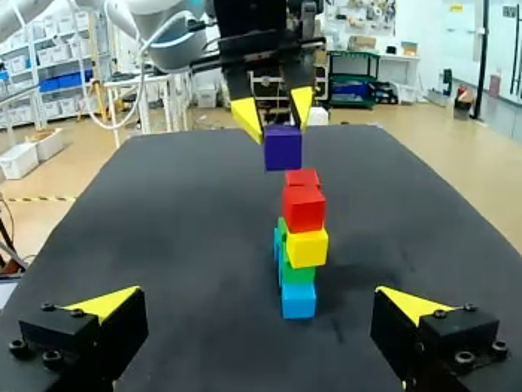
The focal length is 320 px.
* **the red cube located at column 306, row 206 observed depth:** 25.6 cm.
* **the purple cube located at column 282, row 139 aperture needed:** 2.9 cm.
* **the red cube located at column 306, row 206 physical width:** 3.5 cm.
